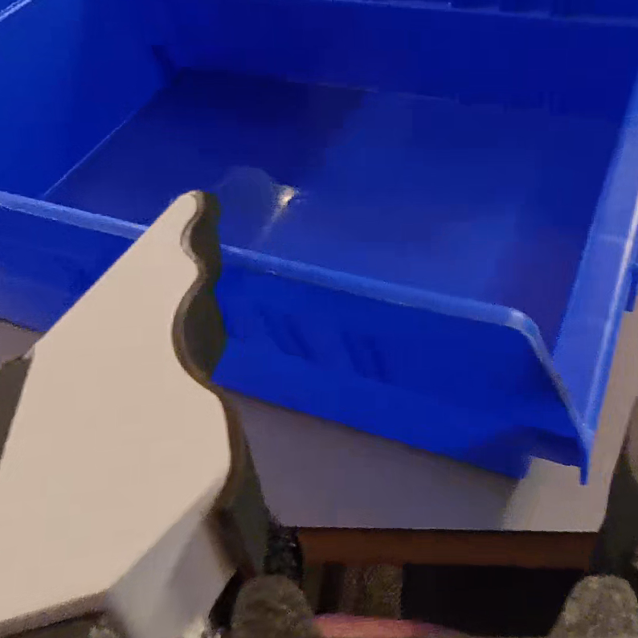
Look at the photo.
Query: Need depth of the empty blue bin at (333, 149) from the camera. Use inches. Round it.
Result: About 12 in.
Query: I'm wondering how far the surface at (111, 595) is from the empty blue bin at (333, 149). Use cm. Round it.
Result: About 27 cm.
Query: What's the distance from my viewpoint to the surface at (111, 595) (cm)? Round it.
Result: About 7 cm.
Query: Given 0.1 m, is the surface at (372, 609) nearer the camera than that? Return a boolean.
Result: False
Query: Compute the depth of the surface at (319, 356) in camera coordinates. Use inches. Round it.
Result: About 7 in.
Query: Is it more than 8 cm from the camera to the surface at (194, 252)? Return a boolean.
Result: True
